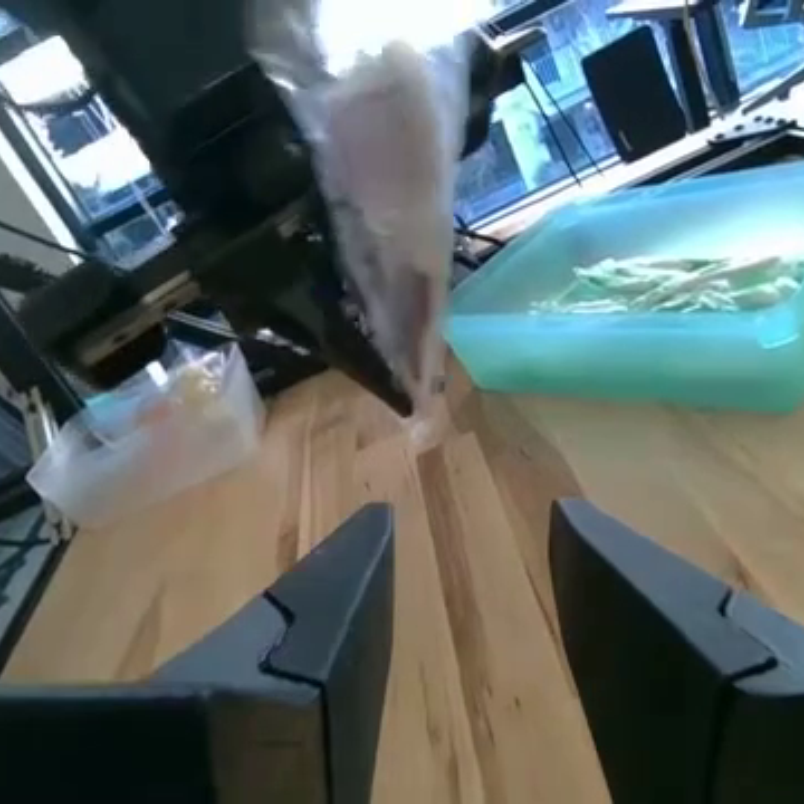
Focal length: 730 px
[request] From the fingertips, how far forward (along the gripper axis) is the teal bin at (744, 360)?
1: 64 millimeters
2: 252 millimeters
3: 127 millimeters
4: 500 millimeters
[reply] 2
[request] Sideways move to line up with the teal bin, please.
1: left 155 millimeters
2: right 155 millimeters
[reply] 2
